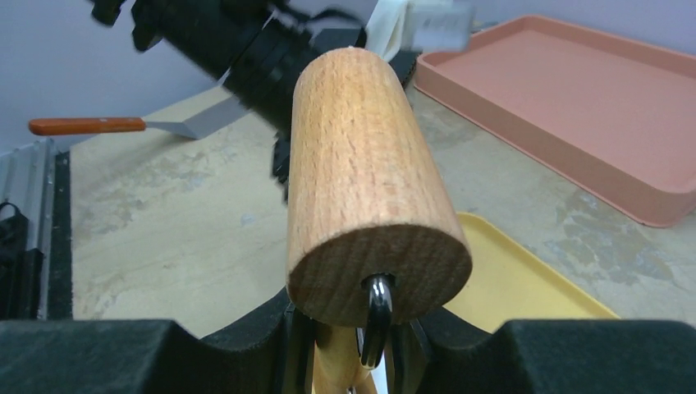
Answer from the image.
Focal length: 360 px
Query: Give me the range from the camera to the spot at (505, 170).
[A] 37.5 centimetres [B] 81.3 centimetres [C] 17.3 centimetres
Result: [A] 37.5 centimetres
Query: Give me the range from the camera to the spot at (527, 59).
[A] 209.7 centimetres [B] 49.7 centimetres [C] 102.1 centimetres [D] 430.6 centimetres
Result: [B] 49.7 centimetres
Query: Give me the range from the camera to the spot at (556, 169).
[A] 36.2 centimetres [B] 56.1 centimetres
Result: [A] 36.2 centimetres
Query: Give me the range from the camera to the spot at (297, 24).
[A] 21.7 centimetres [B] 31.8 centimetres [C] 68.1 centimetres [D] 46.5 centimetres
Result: [A] 21.7 centimetres
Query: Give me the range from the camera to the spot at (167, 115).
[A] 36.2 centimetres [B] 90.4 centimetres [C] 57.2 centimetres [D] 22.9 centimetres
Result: [C] 57.2 centimetres
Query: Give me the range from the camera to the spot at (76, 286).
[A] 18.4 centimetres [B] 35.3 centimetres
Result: [B] 35.3 centimetres
